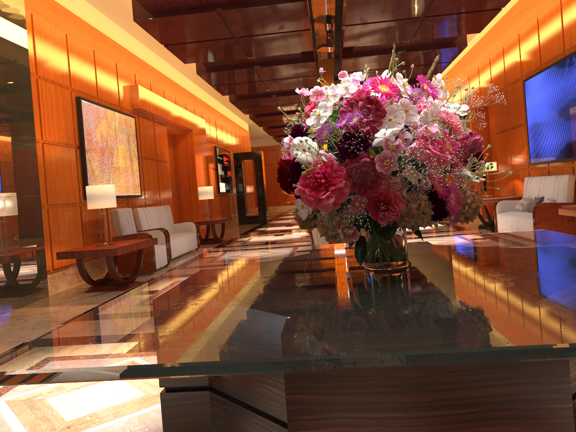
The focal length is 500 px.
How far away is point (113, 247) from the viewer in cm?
567

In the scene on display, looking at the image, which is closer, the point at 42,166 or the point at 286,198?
the point at 42,166

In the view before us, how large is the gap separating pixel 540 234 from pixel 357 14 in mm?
5203

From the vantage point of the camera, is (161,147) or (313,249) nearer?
(313,249)

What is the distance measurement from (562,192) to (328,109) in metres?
6.58

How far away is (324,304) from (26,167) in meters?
5.48

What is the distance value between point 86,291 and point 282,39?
443 cm

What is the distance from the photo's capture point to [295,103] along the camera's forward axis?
12.9 meters

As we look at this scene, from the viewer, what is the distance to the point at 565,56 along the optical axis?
710 centimetres

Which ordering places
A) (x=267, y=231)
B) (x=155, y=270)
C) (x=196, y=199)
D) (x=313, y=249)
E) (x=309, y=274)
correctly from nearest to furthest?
(x=309, y=274)
(x=313, y=249)
(x=155, y=270)
(x=196, y=199)
(x=267, y=231)

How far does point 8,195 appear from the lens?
5300 mm

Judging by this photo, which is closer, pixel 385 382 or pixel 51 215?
pixel 385 382

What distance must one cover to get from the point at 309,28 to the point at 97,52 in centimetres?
338

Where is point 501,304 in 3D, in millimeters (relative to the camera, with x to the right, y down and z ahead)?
(437, 222, 1021)

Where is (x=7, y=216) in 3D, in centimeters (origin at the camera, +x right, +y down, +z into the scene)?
(-296, 22, 525)

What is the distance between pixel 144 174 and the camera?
30.7 feet

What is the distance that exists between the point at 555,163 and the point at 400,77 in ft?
23.9

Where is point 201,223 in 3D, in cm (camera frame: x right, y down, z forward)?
(-183, 58, 1058)

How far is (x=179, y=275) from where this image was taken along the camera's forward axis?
1772mm

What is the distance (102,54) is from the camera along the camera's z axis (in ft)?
26.3

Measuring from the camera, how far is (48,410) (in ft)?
8.31

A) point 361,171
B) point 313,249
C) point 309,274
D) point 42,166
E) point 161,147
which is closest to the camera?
point 361,171

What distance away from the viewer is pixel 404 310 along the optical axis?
1.03 metres
